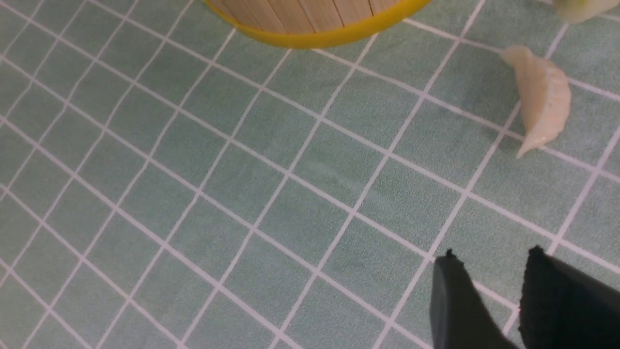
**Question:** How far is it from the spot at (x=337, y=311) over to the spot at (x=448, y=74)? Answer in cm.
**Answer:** 15 centimeters

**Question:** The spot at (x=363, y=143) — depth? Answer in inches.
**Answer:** 10 inches

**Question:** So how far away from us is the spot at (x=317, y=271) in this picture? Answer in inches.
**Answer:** 10 inches

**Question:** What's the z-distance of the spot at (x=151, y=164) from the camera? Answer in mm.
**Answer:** 310 millimeters

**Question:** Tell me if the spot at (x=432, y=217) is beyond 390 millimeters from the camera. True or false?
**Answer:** False

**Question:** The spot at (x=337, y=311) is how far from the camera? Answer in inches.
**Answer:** 10 inches

